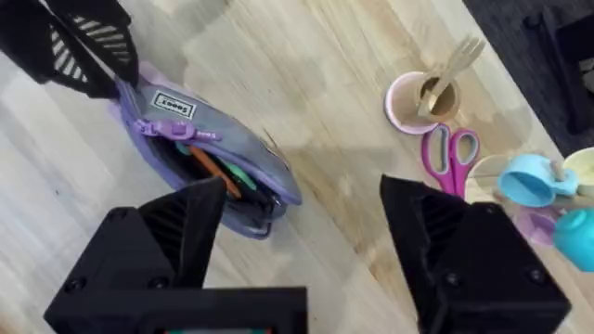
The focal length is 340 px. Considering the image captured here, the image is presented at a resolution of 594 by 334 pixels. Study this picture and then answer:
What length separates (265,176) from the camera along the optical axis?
0.348 metres

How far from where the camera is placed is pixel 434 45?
449 mm

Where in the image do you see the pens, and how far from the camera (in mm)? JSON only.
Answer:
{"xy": [206, 161], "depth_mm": 363}

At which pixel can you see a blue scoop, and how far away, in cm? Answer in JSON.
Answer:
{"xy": [529, 181], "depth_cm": 36.9}

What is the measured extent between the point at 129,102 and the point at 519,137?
0.482 m

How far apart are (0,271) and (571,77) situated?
1.674m

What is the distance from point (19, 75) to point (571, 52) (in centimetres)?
153.7

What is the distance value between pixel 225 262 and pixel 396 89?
1.004 ft

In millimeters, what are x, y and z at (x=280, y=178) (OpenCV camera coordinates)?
(-21, 18, 355)

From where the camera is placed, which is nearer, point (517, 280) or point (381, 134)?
point (517, 280)

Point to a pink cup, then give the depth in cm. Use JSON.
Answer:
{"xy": [422, 100], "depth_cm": 37.9}

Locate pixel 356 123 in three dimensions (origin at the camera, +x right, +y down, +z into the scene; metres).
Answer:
(0.072, -0.049, 0.441)

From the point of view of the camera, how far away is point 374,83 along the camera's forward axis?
1.451 ft

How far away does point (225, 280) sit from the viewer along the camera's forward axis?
42.9 cm

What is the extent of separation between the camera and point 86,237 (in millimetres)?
411

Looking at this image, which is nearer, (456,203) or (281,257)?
(456,203)

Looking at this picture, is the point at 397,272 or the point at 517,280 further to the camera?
the point at 397,272

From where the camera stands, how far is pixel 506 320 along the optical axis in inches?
3.92

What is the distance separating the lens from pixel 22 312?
0.406m

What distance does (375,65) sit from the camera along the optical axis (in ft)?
1.449
